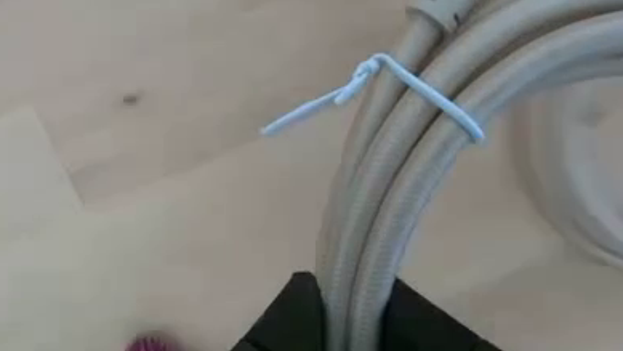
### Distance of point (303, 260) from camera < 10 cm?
Nope.

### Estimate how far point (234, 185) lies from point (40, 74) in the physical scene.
9 cm.

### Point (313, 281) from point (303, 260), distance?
12 cm.

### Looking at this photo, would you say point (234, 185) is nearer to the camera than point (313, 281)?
Nope.

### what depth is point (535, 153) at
22 cm.

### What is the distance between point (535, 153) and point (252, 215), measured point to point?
12 cm.

